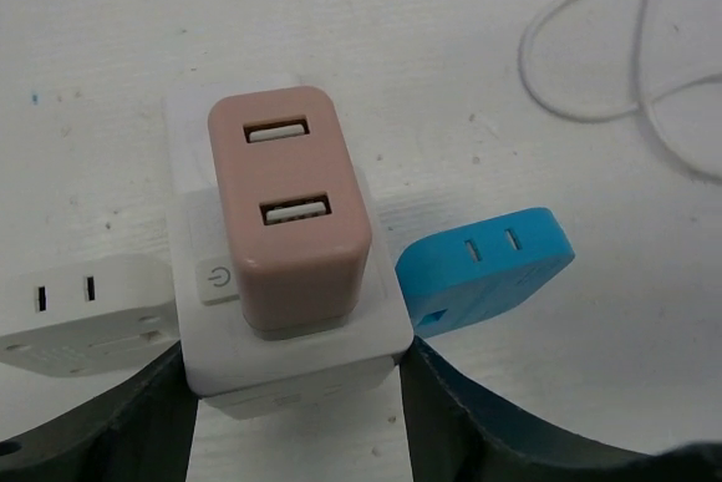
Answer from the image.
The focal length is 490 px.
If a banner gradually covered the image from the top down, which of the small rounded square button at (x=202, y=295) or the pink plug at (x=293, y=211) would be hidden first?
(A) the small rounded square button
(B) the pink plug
(B)
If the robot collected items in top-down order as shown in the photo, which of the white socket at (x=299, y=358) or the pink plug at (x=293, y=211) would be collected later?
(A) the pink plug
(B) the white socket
(B)
